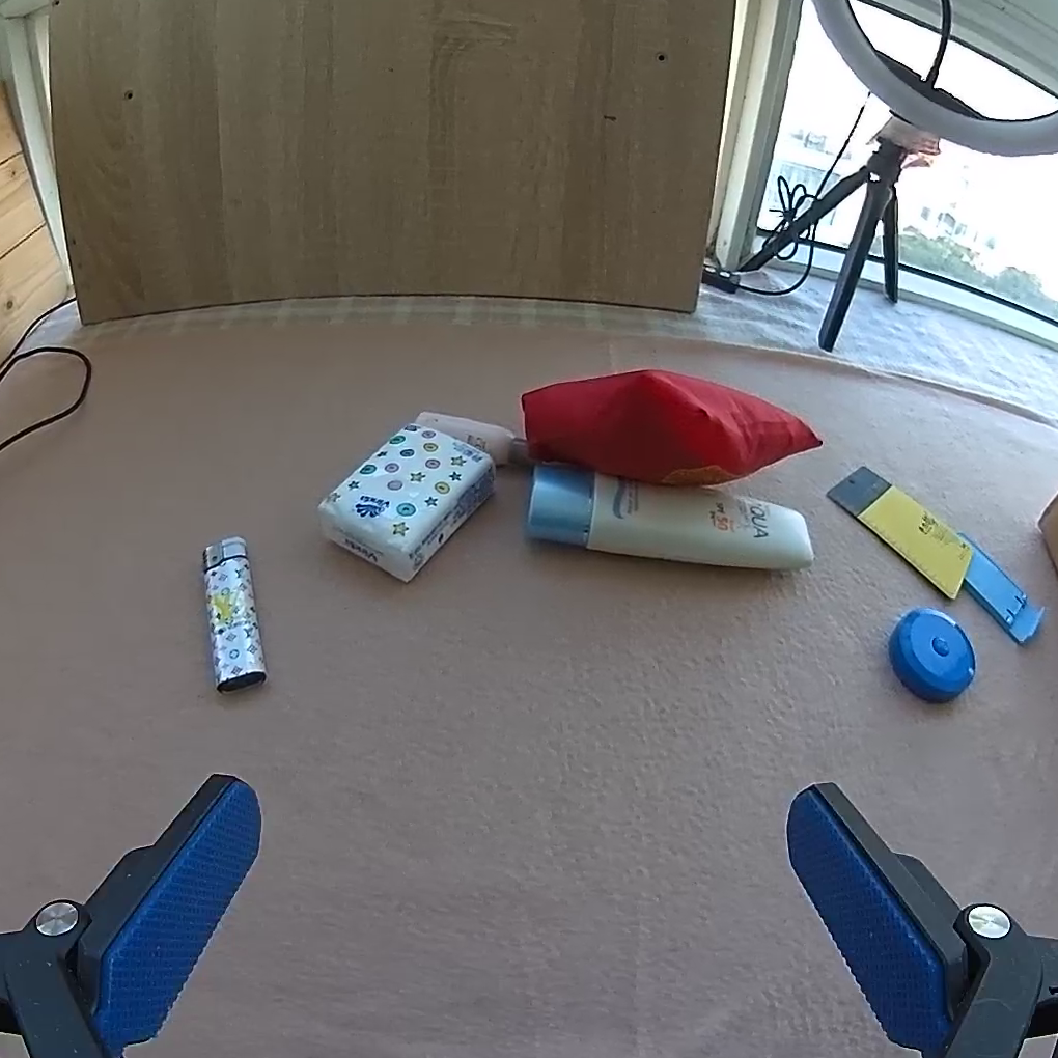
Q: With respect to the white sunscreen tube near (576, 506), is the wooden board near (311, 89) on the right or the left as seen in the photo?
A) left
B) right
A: A
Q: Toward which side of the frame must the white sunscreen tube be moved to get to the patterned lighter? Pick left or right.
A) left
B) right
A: A
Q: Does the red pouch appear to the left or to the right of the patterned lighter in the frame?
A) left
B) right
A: B
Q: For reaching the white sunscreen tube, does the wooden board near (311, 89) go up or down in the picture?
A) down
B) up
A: A
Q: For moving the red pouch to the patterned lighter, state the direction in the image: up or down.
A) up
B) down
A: B
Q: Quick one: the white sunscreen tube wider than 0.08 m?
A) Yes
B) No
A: B
